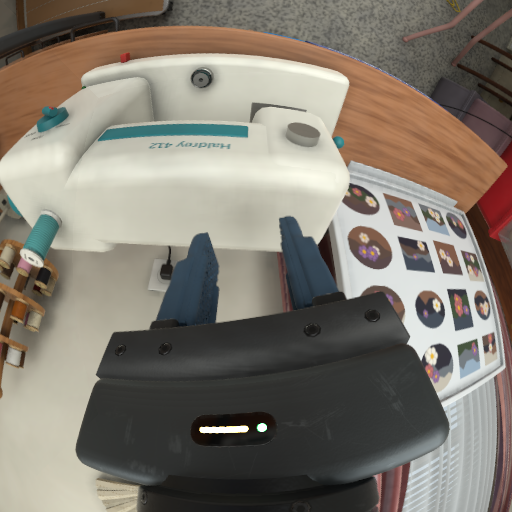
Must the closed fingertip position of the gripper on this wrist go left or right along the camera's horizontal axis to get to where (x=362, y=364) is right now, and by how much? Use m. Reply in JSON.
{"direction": "right", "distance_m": 0.031}

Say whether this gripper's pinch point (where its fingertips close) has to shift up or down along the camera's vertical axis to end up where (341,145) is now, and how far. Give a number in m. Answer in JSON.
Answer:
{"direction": "up", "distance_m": 0.137}

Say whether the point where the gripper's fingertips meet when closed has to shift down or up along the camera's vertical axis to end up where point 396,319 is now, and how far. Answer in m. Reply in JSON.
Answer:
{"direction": "down", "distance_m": 0.026}

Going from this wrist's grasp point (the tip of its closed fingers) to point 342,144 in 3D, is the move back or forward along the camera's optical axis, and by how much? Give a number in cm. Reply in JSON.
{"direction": "forward", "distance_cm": 11.6}

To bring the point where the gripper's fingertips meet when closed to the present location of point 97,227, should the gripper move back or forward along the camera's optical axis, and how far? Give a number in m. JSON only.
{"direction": "forward", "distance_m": 0.039}

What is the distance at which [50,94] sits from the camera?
0.796 feet

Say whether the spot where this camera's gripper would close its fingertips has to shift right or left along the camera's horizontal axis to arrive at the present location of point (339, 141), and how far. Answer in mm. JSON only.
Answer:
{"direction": "right", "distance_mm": 115}

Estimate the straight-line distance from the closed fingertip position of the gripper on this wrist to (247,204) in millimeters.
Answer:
39

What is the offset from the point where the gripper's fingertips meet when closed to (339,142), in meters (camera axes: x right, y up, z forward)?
(0.115, 0.140, 0.114)

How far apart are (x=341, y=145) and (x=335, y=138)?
0.48 inches

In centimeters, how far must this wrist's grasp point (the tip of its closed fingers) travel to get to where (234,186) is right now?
4.3

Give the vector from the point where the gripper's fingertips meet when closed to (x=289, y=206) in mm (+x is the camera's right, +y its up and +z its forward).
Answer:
(32, 30, 26)

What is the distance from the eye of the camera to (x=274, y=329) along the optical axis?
63 mm

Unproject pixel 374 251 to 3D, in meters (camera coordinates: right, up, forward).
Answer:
(0.204, 0.008, 0.367)

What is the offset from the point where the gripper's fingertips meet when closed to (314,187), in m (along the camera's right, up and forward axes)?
(0.049, 0.042, 0.011)

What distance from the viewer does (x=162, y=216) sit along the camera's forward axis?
185 millimetres

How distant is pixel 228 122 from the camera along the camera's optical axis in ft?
0.613

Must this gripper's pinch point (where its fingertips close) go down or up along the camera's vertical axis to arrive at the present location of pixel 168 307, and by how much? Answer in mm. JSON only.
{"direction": "down", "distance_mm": 30}
